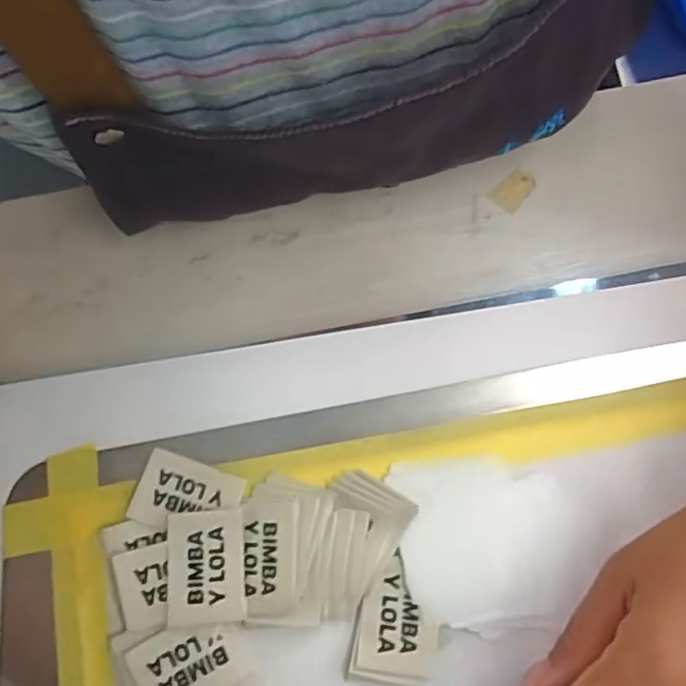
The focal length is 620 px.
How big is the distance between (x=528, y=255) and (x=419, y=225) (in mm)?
62

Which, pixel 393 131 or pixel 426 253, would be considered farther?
pixel 426 253

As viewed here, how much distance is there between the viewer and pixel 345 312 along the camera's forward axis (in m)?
0.339

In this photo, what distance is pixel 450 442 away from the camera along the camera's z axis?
11.95 inches

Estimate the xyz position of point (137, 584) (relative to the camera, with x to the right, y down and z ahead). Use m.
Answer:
(-0.093, 0.109, 0.280)

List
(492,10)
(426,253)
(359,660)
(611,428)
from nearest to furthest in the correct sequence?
(492,10) → (359,660) → (611,428) → (426,253)

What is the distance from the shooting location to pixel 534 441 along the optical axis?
30.2 cm

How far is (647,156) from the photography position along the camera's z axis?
1.161 feet

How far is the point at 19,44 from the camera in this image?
0.708 feet

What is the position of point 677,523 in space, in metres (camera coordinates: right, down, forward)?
(0.135, 0.073, 0.250)

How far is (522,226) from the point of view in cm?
34.7

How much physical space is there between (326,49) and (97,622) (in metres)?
0.271

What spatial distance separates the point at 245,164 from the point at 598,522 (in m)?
0.225

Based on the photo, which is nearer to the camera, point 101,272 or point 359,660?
point 359,660

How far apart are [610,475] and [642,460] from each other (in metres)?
0.017

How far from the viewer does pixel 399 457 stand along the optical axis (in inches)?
11.79

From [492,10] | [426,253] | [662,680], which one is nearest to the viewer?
[662,680]

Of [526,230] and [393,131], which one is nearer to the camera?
[393,131]

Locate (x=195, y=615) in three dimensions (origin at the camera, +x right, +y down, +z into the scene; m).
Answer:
(-0.066, 0.121, 0.277)

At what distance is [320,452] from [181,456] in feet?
0.219

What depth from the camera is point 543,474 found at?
0.295 metres

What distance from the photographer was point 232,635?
0.279 m

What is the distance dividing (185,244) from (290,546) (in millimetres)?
177
